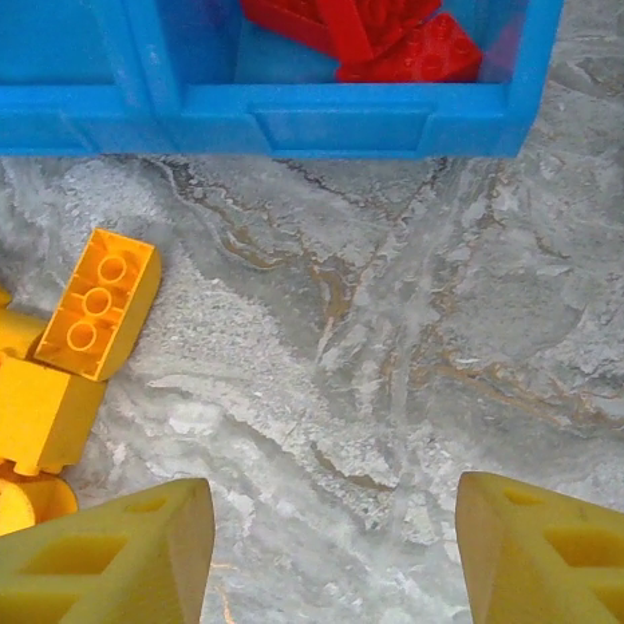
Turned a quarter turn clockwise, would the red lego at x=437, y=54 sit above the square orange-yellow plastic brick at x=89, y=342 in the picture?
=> no
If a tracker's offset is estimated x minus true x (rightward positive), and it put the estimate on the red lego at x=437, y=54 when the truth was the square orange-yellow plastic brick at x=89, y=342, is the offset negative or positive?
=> positive
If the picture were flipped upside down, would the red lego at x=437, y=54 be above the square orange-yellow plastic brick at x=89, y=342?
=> no
